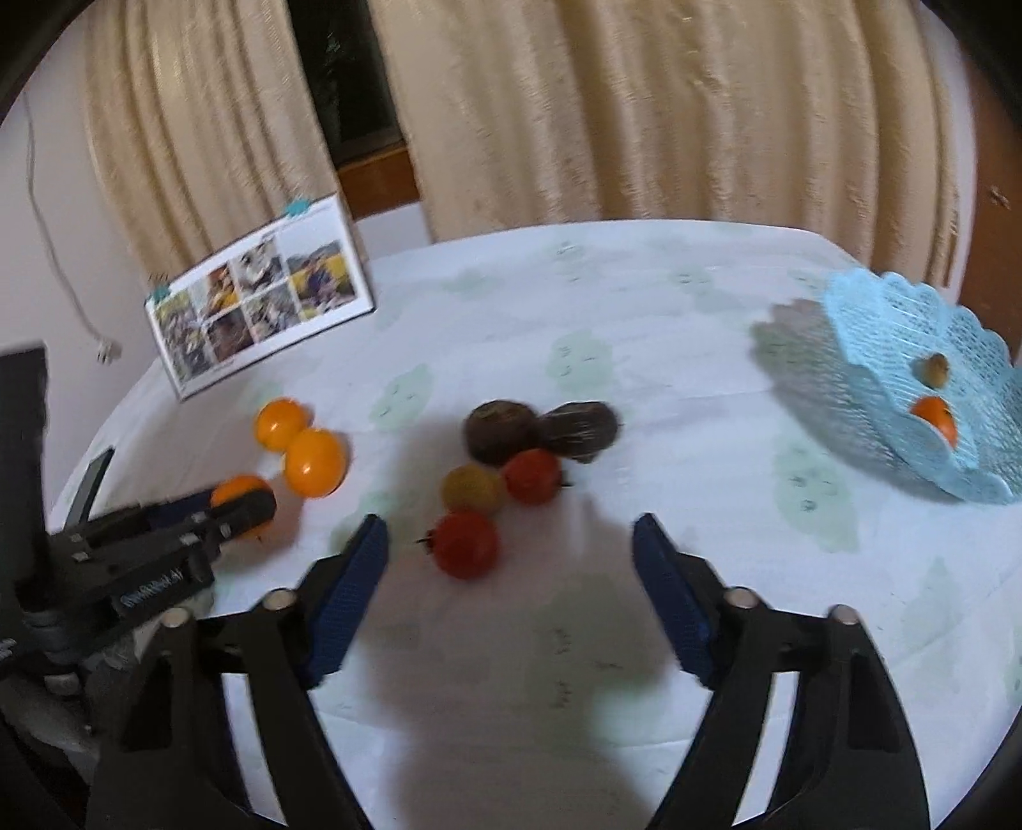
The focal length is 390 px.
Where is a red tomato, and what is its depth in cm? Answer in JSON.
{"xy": [534, 477], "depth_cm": 17.1}
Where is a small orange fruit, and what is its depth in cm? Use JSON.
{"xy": [282, 419], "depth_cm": 24.1}
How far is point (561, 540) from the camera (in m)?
0.165
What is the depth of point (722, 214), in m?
0.522
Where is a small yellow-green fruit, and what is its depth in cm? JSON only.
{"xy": [473, 488], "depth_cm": 17.2}
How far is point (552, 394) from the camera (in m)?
0.239
